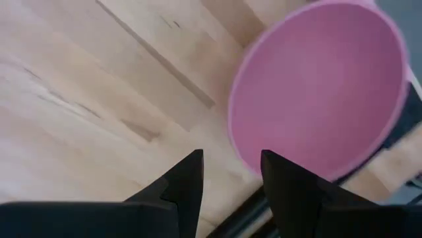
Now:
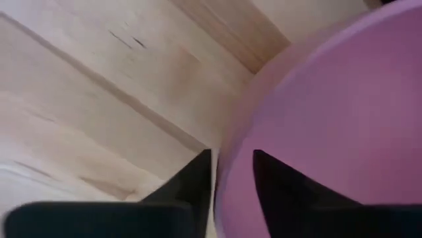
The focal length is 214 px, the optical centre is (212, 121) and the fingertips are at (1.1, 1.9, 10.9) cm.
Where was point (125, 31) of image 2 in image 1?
[169, 15]
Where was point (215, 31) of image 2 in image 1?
[223, 19]
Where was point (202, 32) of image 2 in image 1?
[215, 20]
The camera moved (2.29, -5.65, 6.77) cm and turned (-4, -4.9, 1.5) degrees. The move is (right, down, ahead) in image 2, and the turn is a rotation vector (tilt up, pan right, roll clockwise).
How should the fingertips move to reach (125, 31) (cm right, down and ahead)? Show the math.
Match in image 1: (169, 15)
Lens distortion: small
Corrected for the turn = (169, 15) rotated by (4, 4.9, -1.5) degrees = (184, -2)
Disparity in x = 184 - 125 = 59 px
Pixels from centre = 184 - 212 = -28 px
Depth = (focal length * move right - pixels from centre * move ahead) / disparity = (214 * 2.29 - (-28) * 6.77) / 59 = (490.06 - (-189.56)) / 59 = 679.62 / 59 = 11.5 cm
Right of the camera = (x - centre x) * depth / focal length = (125 - 212) * 11.5 / 214 = -4.7 cm
Down from the camera = (y - centre y) * depth / focal length = (31 - 121) * 11.5 / 214 = -4.8 cm
Offset = (right, down, depth) - fingertips = (-4.7, -4.8, 11.5) - (1.1, 1.9, 10.9) = (-5.8, -6.7, 0.6) cm
Between the fingers? no
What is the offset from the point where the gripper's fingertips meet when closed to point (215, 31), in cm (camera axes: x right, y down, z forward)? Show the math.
Match in image 1: (223, 19)
Lens distortion: small
Corrected for the turn = (223, 19) rotated by (4, 4.9, -1.5) degrees = (239, -1)
Disparity in y = -1 - 31 = -32 px
Pixels from centre = -1 - 121 = -122 px
Depth = (focal length * move down - pixels from centre * move ahead) / disparity = (214 * (-5.65) - (-122) * 6.77) / (-32) = (-1209.1 - (-825.94)) / (-32) = -383.16 / (-32) = 12.0 cm
Right of the camera = (x - centre x) * depth / focal length = (215 - 212) * 12.0 / 214 = 0.2 cm
Down from the camera = (y - centre y) * depth / focal length = (31 - 121) * 12.0 / 214 = -5.0 cm
Offset = (right, down, depth) - fingertips = (0.2, -5.0, 12.0) - (1.1, 1.9, 10.9) = (-0.9, -6.9, 1.1) cm
Between the fingers? no
